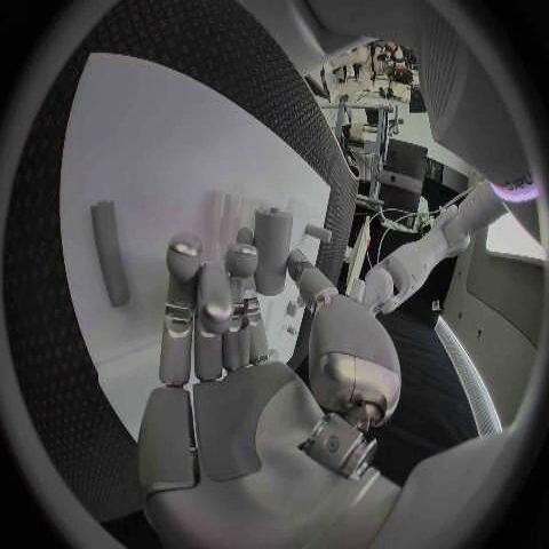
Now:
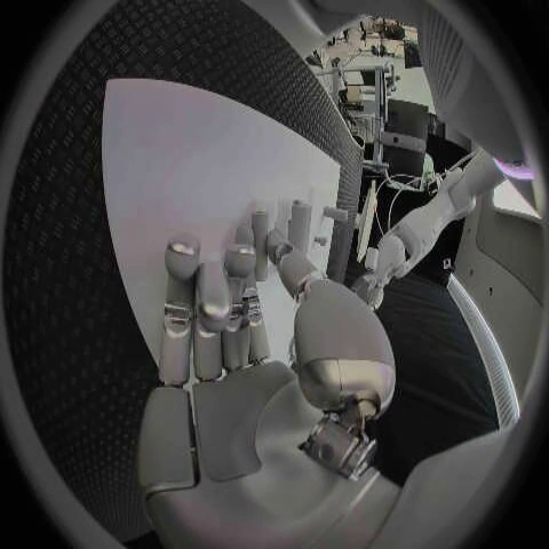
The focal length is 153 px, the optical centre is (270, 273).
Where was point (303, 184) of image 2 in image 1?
[283, 193]
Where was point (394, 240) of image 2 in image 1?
[382, 274]
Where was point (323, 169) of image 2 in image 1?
[309, 185]
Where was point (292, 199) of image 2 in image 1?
[266, 205]
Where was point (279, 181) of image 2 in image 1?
[252, 180]
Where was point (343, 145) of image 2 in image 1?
[335, 168]
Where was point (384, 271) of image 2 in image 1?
[370, 305]
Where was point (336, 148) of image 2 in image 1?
[328, 169]
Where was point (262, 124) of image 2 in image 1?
[237, 117]
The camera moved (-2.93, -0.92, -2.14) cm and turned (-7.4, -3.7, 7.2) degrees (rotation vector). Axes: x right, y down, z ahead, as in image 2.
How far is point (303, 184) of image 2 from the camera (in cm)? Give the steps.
Same point in image 1: (283, 193)
Lens distortion: too large to triangulate
Depth by eye ~ 18.9 cm
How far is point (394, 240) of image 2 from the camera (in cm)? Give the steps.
Same point in image 1: (382, 274)
Lens distortion: too large to triangulate
Depth by eye ~ 33.6 cm
